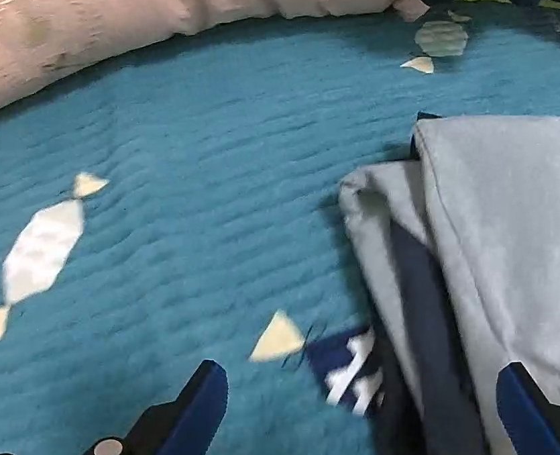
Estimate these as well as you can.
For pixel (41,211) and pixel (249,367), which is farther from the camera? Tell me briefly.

Pixel (41,211) is the more distant one.

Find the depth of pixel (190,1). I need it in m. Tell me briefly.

The depth is 0.338 meters.

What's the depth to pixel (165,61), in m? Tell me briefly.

Roughly 0.413 meters from the viewpoint.

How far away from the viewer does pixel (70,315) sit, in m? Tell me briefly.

It's 0.289 meters away.

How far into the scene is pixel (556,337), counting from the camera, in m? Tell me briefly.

About 0.217 meters from the camera.

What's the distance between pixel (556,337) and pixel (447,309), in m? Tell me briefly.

It's about 0.077 meters.

